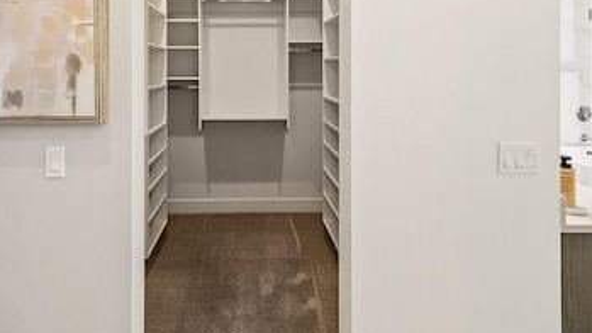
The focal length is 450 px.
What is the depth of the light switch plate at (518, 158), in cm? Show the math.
Edges: (497, 158), (538, 158)
Physical span ≈ 14.6 cm
Span in the image = 538 - 497 = 41 px
Distance = focal length × physical span / span in the image = 450 × 14.6 / 41 = 160.2 cm
